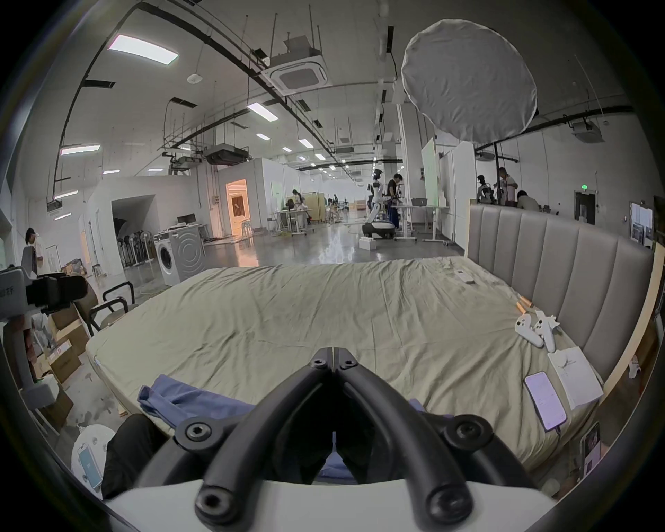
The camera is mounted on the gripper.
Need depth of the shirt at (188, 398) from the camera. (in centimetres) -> 31.5 cm
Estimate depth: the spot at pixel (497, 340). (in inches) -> 16.1 in
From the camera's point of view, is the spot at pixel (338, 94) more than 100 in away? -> yes
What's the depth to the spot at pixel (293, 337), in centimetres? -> 56.7 cm
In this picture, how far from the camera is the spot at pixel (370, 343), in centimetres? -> 51.4 cm
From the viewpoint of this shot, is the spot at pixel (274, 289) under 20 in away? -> no
